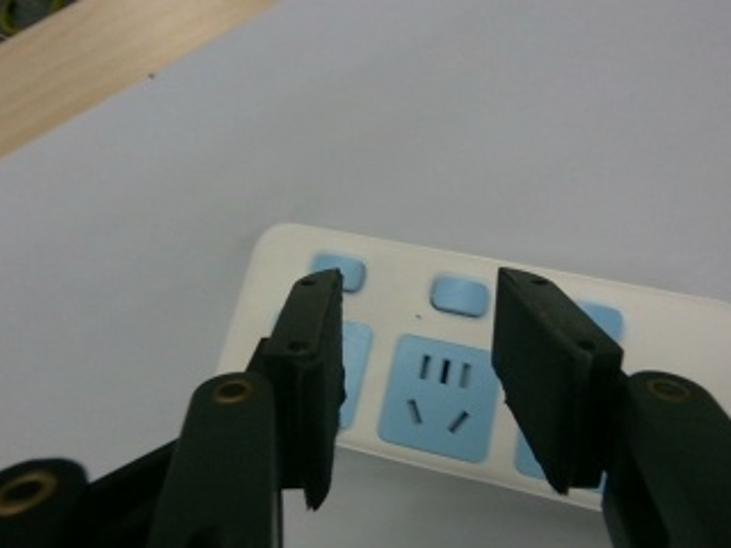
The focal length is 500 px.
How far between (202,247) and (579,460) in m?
0.18

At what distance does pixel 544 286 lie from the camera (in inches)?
3.71

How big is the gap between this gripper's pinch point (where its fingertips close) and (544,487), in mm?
74

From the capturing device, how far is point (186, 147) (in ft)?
0.76

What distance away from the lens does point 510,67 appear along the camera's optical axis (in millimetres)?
222

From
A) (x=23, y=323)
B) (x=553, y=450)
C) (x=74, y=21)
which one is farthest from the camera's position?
(x=74, y=21)

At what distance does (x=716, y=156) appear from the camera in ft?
0.65

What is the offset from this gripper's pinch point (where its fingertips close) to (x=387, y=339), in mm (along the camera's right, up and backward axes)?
(-6, -14, -49)

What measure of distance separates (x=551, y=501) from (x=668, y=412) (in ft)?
0.41

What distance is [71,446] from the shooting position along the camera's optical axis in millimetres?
197

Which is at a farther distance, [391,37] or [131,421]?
[391,37]

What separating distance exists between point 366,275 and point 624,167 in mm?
120

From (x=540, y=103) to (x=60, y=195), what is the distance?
22.2cm

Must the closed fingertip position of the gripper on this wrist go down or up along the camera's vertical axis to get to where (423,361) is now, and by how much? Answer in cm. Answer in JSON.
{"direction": "down", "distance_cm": 2.0}

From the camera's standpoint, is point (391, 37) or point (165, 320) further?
point (391, 37)

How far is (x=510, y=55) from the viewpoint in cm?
22.4

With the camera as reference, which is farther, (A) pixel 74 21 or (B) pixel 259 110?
(A) pixel 74 21

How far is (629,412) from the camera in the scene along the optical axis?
67 millimetres

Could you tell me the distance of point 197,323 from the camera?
0.20 metres

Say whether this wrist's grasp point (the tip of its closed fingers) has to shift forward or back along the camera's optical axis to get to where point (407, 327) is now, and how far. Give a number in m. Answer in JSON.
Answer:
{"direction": "forward", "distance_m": 0.049}

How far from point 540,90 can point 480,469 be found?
6.38 inches

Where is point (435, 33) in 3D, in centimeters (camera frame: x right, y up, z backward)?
(3.3, 11.4, -23.3)

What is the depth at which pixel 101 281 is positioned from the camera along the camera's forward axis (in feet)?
0.71

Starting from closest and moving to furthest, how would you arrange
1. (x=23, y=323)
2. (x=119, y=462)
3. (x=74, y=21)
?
(x=119, y=462) < (x=23, y=323) < (x=74, y=21)

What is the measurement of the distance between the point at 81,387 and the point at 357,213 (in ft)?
0.44

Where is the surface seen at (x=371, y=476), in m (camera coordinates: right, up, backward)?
(0.002, -0.073, -0.179)

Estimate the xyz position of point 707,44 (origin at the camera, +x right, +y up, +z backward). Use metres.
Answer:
(0.151, 0.102, -0.214)
